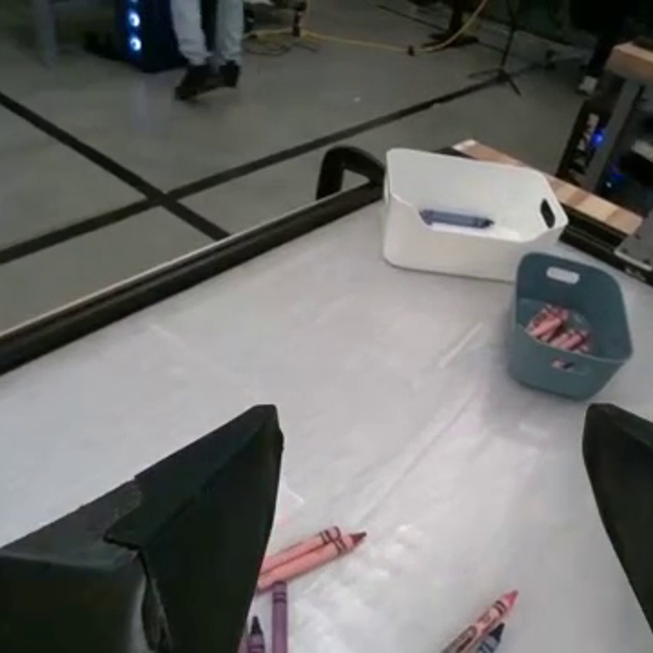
**If the gripper moves 10 inches in the direction it points, is it still short of the red crayon near x=488, y=619, or not?**
No

**Along the tool's pointing axis, how far past the tip is the pink crayon near x=331, y=534? A rough figure will do. Tell me briefly.**
About 9 inches along the axis.

**Lateral shift needed to align the end effector with the red crayon near x=488, y=619? A rough figure will do. Tell me briefly.**
About 2 inches to the right, I think.

**Which way and how far, horizontally and vertically, to line the fingers up with the pink crayon near x=331, y=534? A rough figure will do. Answer in a sentence.**
Move 2 inches to the left and 8 inches down to align with the pink crayon near x=331, y=534.

**quick one: wrist camera frame, up or down for the fingers to point at the red crayon near x=488, y=619
Tell me briefly.**
Down, toward the red crayon near x=488, y=619.

